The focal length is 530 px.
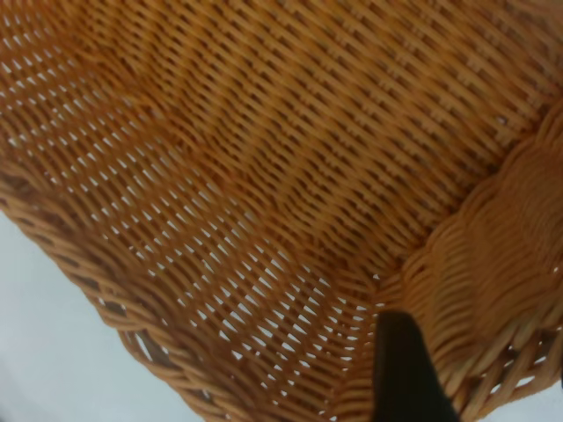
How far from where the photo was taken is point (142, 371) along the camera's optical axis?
0.342 meters

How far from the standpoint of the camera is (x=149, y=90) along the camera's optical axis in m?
0.250

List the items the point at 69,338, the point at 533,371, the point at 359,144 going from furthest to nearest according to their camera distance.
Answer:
1. the point at 69,338
2. the point at 359,144
3. the point at 533,371

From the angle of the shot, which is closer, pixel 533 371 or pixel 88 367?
pixel 533 371

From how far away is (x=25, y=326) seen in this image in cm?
38.8

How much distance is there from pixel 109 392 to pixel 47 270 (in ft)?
0.304

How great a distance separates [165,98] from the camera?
24.9cm

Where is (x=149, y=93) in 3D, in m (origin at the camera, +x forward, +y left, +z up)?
(0.250, 0.059, 0.057)

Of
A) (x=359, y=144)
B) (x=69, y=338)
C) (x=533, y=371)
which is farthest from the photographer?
(x=69, y=338)

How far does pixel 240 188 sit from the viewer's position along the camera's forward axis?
245 mm

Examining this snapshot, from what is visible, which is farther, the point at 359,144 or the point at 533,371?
the point at 359,144

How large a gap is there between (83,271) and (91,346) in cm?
18.4

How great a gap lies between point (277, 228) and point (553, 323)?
13.0cm

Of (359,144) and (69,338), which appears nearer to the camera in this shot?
(359,144)

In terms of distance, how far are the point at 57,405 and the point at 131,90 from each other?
0.876 feet

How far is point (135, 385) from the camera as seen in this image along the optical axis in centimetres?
35.1

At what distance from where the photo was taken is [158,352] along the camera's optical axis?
0.193m

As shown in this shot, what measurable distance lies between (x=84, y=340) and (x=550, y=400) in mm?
278

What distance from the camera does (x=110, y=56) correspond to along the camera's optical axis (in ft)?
0.827

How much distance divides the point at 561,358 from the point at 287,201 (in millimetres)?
135

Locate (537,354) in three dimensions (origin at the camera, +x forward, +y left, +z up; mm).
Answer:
(130, -62, -34)

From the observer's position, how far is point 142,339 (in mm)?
194

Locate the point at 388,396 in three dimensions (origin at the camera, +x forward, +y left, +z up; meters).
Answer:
(0.090, -0.019, -0.030)
